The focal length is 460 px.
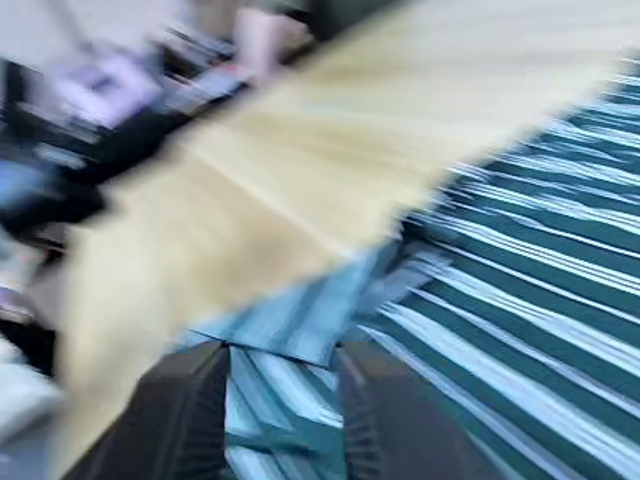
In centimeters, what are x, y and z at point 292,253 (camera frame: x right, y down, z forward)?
(-2.1, 1.1, 35.1)

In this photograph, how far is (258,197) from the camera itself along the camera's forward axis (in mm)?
486

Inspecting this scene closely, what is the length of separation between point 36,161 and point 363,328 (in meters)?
0.241

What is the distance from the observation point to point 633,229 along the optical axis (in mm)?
217

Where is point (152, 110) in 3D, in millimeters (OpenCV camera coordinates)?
(-111, -85, 313)

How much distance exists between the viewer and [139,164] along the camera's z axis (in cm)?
31.4

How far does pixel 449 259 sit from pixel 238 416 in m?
0.140

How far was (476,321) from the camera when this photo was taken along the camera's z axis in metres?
0.209

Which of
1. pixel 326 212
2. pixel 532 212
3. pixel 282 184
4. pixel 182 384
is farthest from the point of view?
pixel 282 184

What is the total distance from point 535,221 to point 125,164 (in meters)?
0.253

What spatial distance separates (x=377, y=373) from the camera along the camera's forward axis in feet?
0.264

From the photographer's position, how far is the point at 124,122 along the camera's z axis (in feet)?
1.016

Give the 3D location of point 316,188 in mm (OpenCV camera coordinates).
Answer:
(-3, -46, 435)

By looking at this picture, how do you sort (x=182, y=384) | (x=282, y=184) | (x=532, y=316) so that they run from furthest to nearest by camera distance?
(x=282, y=184), (x=532, y=316), (x=182, y=384)

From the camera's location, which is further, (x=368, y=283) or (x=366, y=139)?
(x=366, y=139)

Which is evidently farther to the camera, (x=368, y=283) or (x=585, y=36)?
(x=585, y=36)

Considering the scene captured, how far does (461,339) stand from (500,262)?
0.169 ft

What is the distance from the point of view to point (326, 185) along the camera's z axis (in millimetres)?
433

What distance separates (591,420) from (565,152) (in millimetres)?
187

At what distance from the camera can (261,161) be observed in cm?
58.1

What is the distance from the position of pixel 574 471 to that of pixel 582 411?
0.074 feet

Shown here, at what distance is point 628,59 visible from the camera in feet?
1.209
